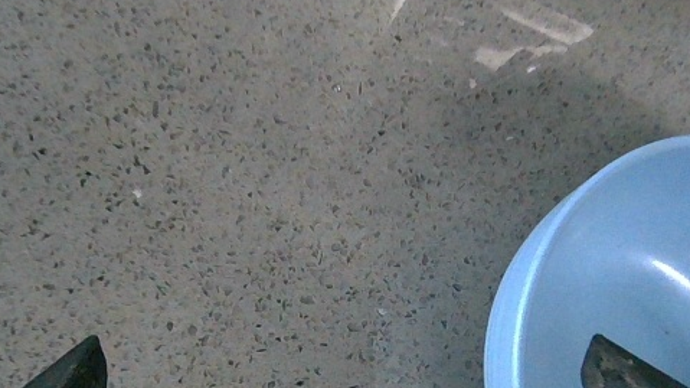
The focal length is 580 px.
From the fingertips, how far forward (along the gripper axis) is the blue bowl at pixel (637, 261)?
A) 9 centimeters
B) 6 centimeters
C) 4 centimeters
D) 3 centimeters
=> A)
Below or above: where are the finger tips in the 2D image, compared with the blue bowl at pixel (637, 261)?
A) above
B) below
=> B)
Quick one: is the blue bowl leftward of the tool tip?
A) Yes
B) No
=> B)
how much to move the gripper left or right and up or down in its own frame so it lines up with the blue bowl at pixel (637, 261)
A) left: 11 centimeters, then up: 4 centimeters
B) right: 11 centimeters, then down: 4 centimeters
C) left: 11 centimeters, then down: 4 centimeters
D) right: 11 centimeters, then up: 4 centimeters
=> B)
